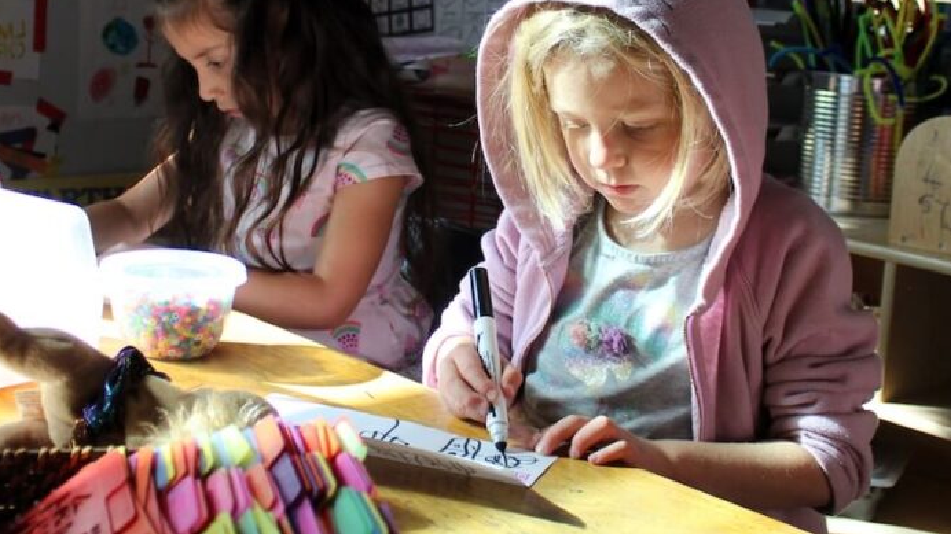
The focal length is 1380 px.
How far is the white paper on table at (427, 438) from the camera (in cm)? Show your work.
Endpoints: (272, 405), (552, 465)
True size ≈ 22.0 cm
Apparent size = √((552 - 272)² + (465 - 405)²) = 286 px
Depth = focal length · true size / apparent size = 1380 · 22.0 / 286 = 106.2 cm
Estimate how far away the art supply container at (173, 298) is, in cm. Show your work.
Endpoints: (100, 277), (247, 277)
True size ≈ 13.6 cm
Apparent size = 247 - 100 = 147 px
Depth = focal length · true size / apparent size = 1380 · 13.6 / 147 = 127.7 cm
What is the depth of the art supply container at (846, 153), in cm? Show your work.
Endpoints: (851, 73), (851, 216)
True size ≈ 21.6 cm
Apparent size = 216 - 73 = 143 px
Depth = focal length · true size / apparent size = 1380 · 21.6 / 143 = 208.4 cm
